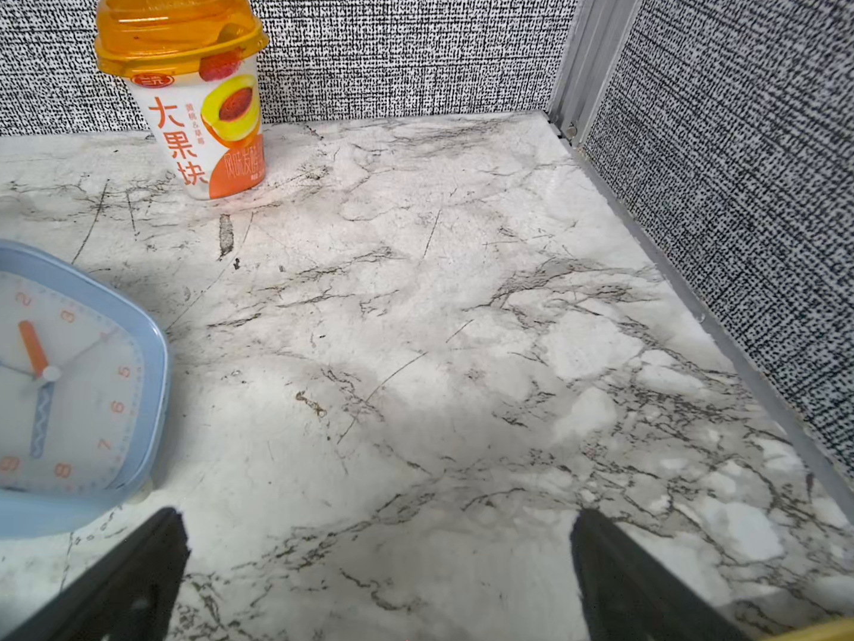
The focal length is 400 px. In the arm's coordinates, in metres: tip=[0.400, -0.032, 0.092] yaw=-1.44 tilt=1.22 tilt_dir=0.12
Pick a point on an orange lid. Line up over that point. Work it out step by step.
Orange lid: at (182, 31)
Going straight down, the gripper lands at: (382, 605)
Offset right in the picture ~ -0.115 m
Offset up in the picture ~ 0.231 m
Picture right, in the arm's axes = (cos(yaw), sin(yaw)) = (cos(-1.44), sin(-1.44)) = (0.130, -0.991)
Picture up, in the arm's axes = (-sin(yaw), cos(yaw)) = (0.991, 0.130)
Move = offset right * picture right + offset up * picture up = -0.115 * (0.130, -0.991) + 0.231 * (0.991, 0.130) = (0.214, 0.144) m
Target = tip + move = (0.400, -0.032) + (0.214, 0.144) = (0.614, 0.112) m
Distance to move = sqrt(0.214**2 + 0.144**2) = 0.258 m
Lined up before the move (within 0.02 m)? 0.258 >= 0.02, so no
